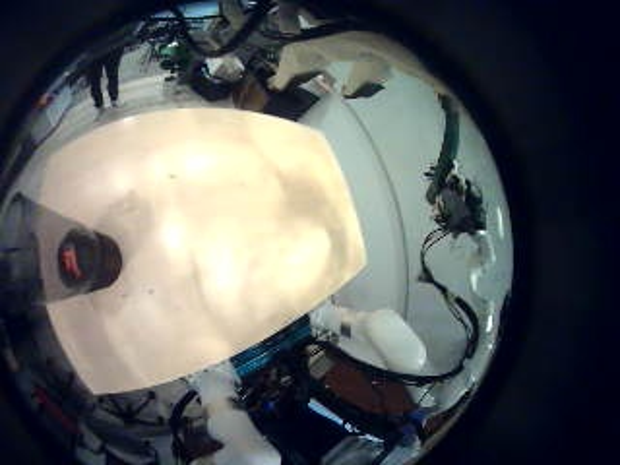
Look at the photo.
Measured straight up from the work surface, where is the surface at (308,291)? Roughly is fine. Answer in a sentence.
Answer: Relative to the work surface, the height of the surface at (308,291) is 0 millimetres.
